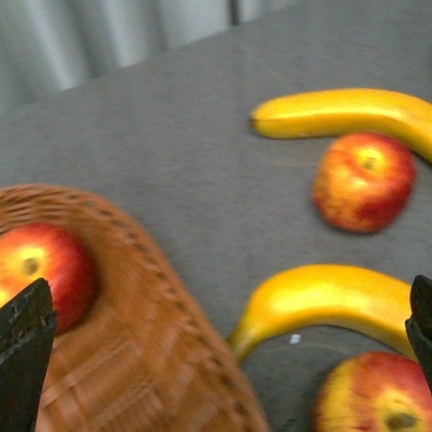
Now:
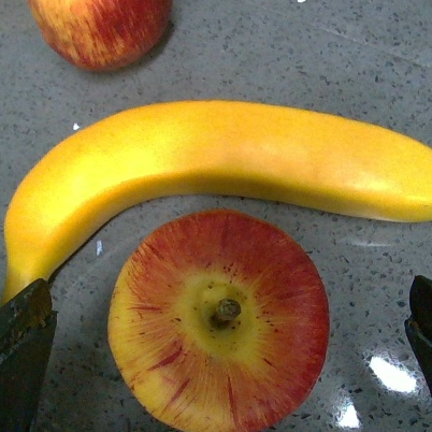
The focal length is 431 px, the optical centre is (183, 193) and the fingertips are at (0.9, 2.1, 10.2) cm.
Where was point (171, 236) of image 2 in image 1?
[383, 361]
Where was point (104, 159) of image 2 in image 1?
[336, 290]
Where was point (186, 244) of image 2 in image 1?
[392, 370]
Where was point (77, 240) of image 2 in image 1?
[288, 328]
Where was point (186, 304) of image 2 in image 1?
[379, 404]
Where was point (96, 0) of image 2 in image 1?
[367, 195]
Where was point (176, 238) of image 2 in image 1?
[387, 363]
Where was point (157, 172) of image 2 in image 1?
[365, 314]
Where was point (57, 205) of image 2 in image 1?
[293, 301]
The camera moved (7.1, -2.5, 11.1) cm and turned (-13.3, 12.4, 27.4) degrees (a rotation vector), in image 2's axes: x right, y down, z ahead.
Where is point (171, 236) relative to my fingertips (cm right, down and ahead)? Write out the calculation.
In image 1: (383, 361)
Lens distortion: small
Corrected for the turn = (383, 361) rotated by (13.3, -12.4, -27.4) degrees = (302, 172)
Parallax in x = 302 − 171 = 131 px
Pixels from centre = 302 − 183 = 119 px
Depth = (focal length × move right − pixels from centre × move ahead) ÷ parallax = (431 × 7.1 − 119 × 11.1) ÷ 131 = (3060.1 − 1320.9) ÷ 131 = 1739.2 ÷ 131 = 13.3 cm
Right of the camera = (x − centre x) × depth ÷ focal length = (171 − 183) × 13.3 ÷ 431 = -0.4 cm
Down from the camera = (y − centre y) × depth ÷ focal length = (236 − 193) × 13.3 ÷ 431 = 1.3 cm
Offset = (right, down, depth) − fingertips = (-0.4, 1.3, 13.3) − (0.9, 2.1, 10.2) = (-1.3, -0.8, 3.1) cm
Is that point where the fingertips would close? no
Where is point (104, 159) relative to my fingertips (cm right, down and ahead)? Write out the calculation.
In image 1: (336, 290)
Lens distortion: small
Corrected for the turn = (336, 290) rotated by (13.3, -12.4, -27.4) degrees = (242, 135)
Parallax in x = 242 − 104 = 138 px
Pixels from centre = 242 − 183 = 59 px
Depth = (focal length × move right − pixels from centre × move ahead) ÷ parallax = (431 × 7.1 − 59 × 11.1) ÷ 138 = (3060.1 − 654.9) ÷ 138 = 2405.2 ÷ 138 = 17.4 cm
Right of the camera = (x − centre x) × depth ÷ focal length = (104 − 183) × 17.4 ÷ 431 = -3.2 cm
Down from the camera = (y − centre y) × depth ÷ focal length = (159 − 193) × 17.4 ÷ 431 = -1.4 cm
Offset = (right, down, depth) − fingertips = (-3.2, -1.4, 17.4) − (0.9, 2.1, 10.2) = (-4.1, -3.5, 7.2) cm
Is that point where the fingertips would close? no
